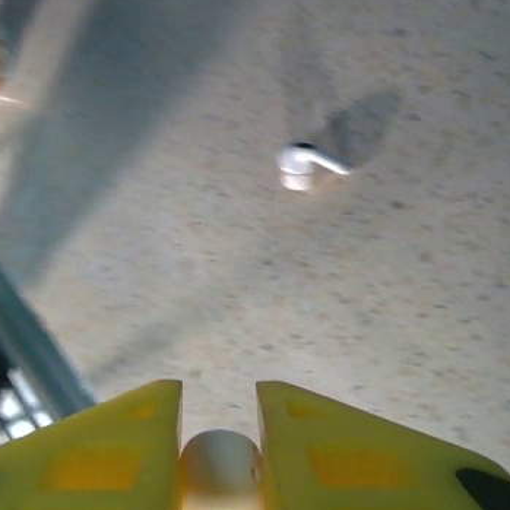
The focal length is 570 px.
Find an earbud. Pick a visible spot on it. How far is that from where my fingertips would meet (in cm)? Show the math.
Where the fingertips would meet: pixel (221, 409), depth ≈ 9.3 cm
Earbud: pixel (300, 158), depth ≈ 25.5 cm
Forward = object depth − fingertip depth = 25.5 − 9.3 = 16.2 cm
Right of the fingertips ≈ 3.8 cm
Down from the fingertips ≈ -5.2 cm
Total distance = √(forward² + right² + down²) = √(16.2² + 3.8² + (-5.2)²) = 17.4 cm
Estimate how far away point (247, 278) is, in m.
0.284
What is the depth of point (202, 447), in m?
0.094
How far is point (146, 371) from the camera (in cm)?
32.3
